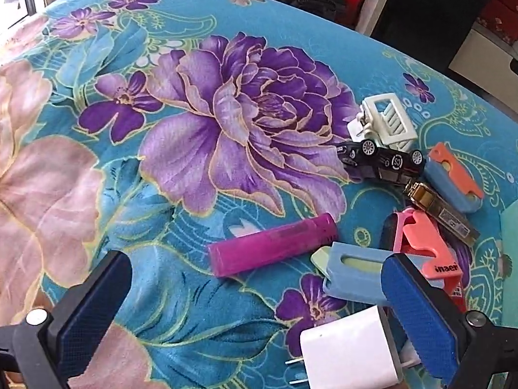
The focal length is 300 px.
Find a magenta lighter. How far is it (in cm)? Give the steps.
Location: (249, 252)
Edge pixels: (269, 230), (277, 261)
Size in the image = √((277 − 269)² + (261 − 230)²) = 32 px
True size ≈ 1.9 cm
Distance = focal length × true size ÷ size in the image = 300 × 1.9 ÷ 32 = 17.8 cm
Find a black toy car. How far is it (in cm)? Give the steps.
Location: (391, 165)
Edge pixels: (376, 176), (382, 146)
Size in the image = √((382 − 376)² + (176 − 146)²) = 31 px
True size ≈ 2.2 cm
Distance = focal length × true size ÷ size in the image = 300 × 2.2 ÷ 31 = 21.3 cm
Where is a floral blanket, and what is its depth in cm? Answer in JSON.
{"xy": [157, 117], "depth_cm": 22.1}
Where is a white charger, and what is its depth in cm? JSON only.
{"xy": [350, 355], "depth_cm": 11.5}
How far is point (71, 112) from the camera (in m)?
0.20
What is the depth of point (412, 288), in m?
0.08
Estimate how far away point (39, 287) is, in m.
0.13
